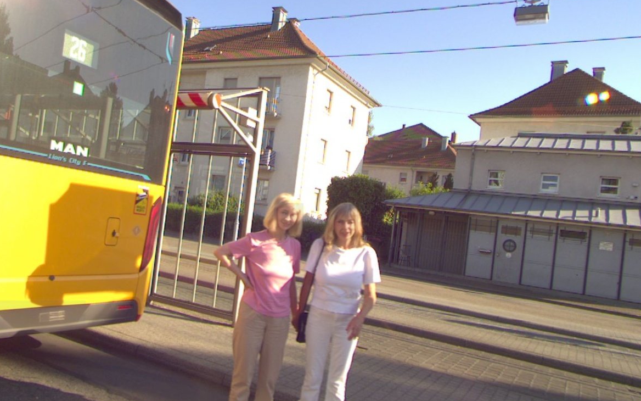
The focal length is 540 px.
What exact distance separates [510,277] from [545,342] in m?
12.1

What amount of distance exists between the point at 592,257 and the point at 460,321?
38.7 feet

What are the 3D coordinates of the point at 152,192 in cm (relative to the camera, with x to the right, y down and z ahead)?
(-147, -7, 459)

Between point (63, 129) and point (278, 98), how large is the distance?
28.0m

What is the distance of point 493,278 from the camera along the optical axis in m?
21.9

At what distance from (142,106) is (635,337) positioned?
11.7 m

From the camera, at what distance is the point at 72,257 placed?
12.6 ft

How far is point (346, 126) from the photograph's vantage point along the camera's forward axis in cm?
3625

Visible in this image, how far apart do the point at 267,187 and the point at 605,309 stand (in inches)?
699

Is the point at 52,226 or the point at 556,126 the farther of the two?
the point at 556,126

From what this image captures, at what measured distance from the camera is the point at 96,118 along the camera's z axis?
3923 mm

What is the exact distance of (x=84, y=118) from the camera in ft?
12.3

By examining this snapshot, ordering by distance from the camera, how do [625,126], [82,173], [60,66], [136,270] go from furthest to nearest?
[625,126], [136,270], [82,173], [60,66]

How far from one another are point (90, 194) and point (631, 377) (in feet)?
23.0

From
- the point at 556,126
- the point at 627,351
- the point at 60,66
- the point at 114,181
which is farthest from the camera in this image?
the point at 556,126

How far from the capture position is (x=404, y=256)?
76.5 ft

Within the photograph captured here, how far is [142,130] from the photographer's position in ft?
14.4

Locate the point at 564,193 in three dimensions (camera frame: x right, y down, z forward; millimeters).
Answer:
(9500, -253, 22951)

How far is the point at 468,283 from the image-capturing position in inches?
839

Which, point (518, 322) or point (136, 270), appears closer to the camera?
point (136, 270)

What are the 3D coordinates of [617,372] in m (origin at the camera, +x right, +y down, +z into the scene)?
(3.79, 2.14, 7.60)

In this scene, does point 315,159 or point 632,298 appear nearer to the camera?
point 632,298

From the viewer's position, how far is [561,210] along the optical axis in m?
21.7
